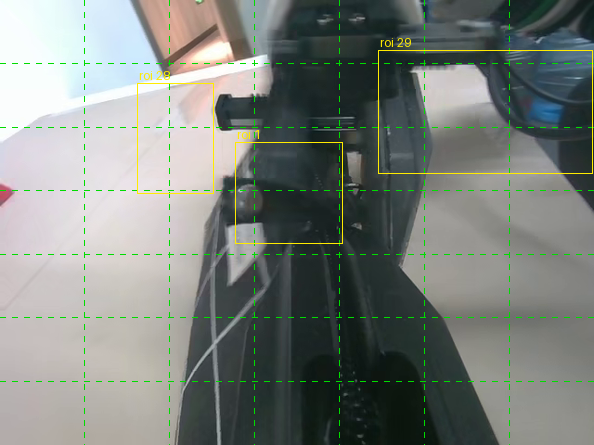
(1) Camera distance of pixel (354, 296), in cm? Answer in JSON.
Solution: {"result_cm": 6.6}
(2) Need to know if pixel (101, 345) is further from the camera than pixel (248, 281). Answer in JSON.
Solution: {"result": true}
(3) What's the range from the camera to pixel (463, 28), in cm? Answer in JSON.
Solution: {"result_cm": 12.3}
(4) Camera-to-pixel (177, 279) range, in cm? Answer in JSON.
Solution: {"result_cm": 23.8}
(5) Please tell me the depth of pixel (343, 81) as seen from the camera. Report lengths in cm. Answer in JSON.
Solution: {"result_cm": 12.0}
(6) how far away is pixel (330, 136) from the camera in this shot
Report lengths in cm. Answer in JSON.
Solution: {"result_cm": 12.4}
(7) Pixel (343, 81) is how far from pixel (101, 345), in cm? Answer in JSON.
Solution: {"result_cm": 19.6}
